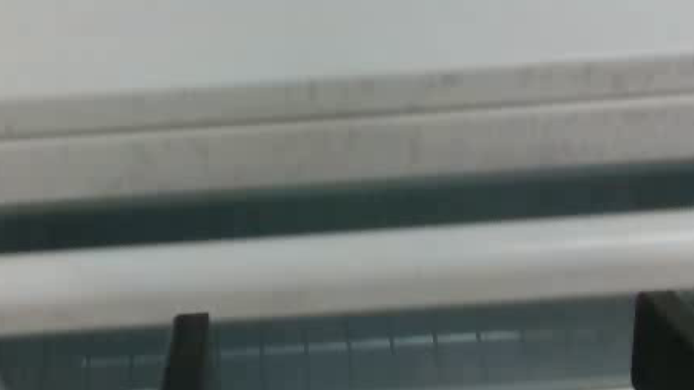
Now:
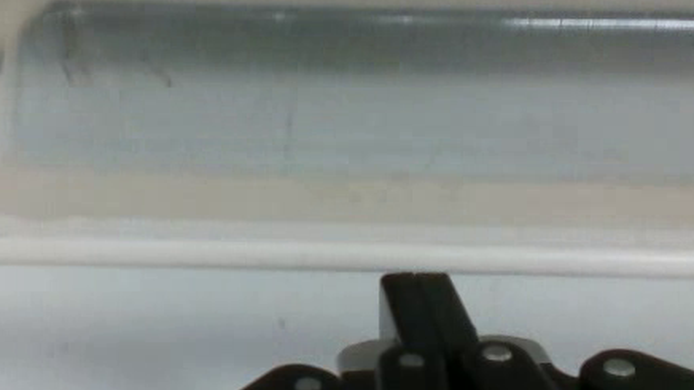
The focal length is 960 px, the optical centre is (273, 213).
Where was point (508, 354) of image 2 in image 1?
on the gripper
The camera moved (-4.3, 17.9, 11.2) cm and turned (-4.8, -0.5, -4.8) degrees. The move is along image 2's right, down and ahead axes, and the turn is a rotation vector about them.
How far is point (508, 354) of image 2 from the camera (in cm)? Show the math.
Same point in image 1: it moves with the camera, so can't triangulate
Estimated depth ≈ 14.8 cm
